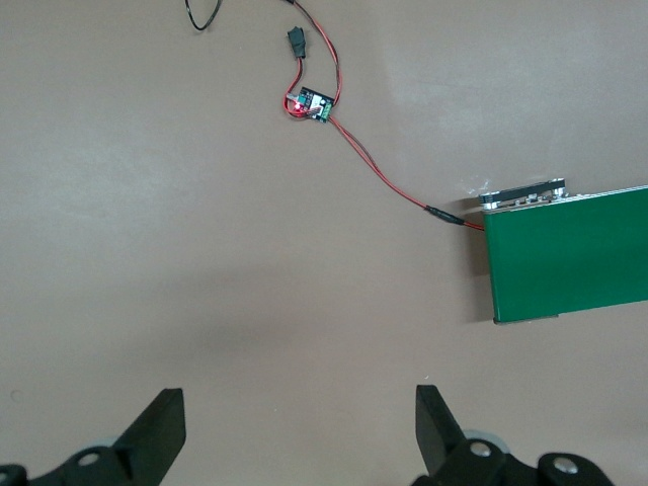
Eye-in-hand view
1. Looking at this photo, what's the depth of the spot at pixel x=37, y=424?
Roughly 66.3 cm
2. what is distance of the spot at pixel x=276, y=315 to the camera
Roughly 61.1 cm
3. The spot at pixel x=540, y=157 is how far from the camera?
Roughly 55.4 cm
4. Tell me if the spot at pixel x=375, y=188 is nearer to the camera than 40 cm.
No
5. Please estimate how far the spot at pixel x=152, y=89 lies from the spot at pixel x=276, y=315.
Roughly 37.9 cm
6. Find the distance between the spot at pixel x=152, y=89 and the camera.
Roughly 56.1 cm
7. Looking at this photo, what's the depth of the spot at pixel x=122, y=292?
Roughly 61.7 cm
